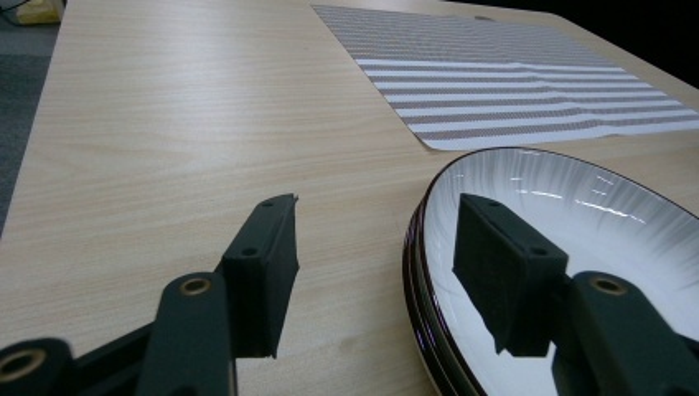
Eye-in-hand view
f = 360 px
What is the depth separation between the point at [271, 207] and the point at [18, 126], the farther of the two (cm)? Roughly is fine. 99
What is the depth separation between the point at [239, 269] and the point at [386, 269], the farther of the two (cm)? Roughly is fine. 12
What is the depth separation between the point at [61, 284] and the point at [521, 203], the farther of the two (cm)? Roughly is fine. 6
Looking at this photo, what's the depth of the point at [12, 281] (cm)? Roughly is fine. 15
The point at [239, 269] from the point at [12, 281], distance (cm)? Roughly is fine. 14
